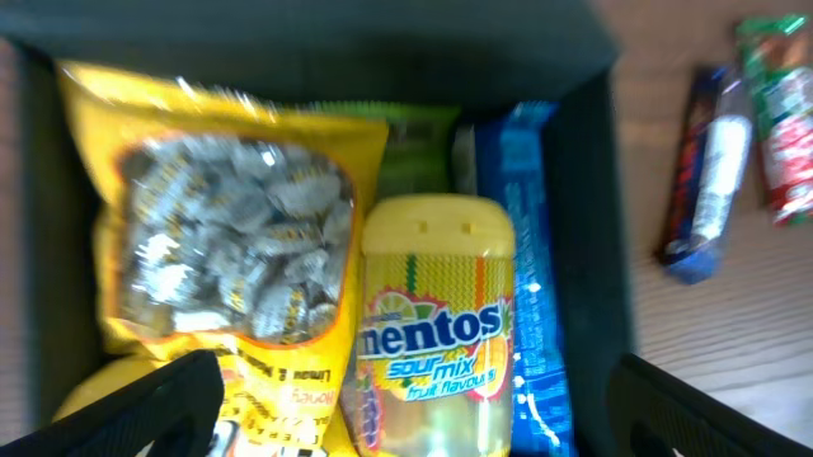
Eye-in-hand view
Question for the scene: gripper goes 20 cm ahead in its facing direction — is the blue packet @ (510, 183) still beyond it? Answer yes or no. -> No
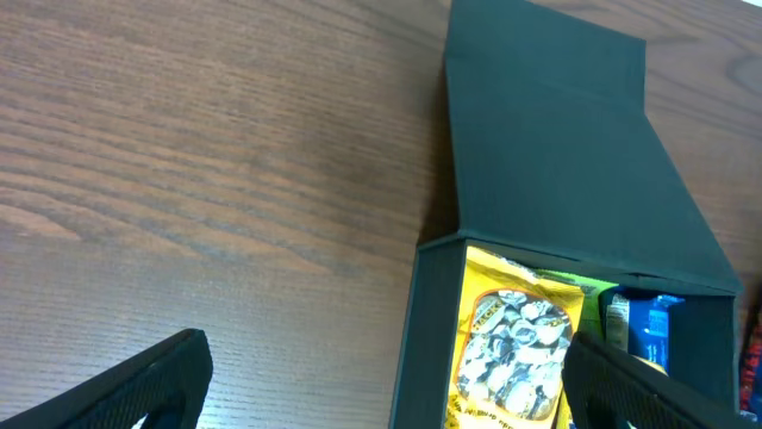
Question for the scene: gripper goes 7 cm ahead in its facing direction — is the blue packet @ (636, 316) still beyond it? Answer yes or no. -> Yes
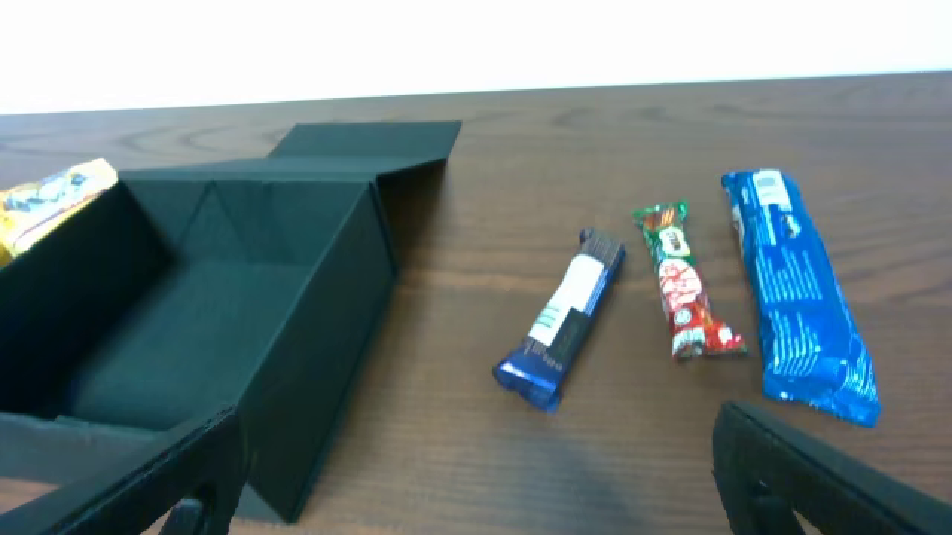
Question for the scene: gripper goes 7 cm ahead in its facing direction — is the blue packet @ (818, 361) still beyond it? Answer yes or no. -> Yes
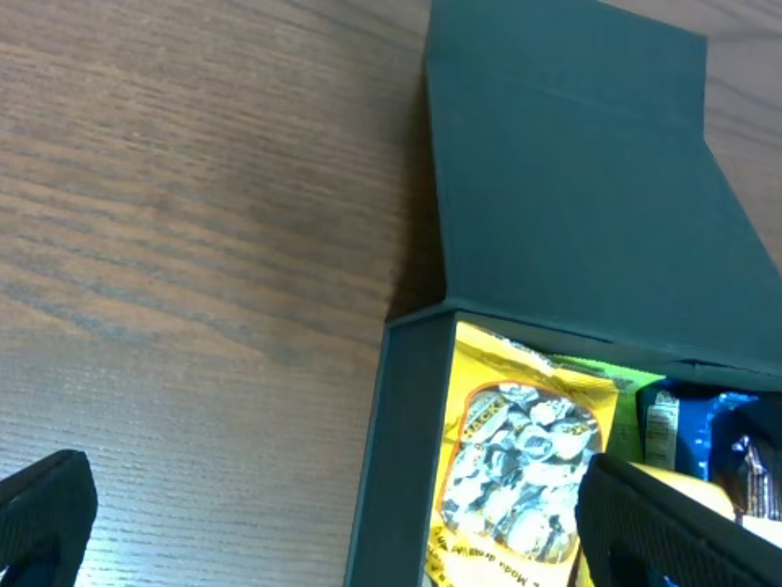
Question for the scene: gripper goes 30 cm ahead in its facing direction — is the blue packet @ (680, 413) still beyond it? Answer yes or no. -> No
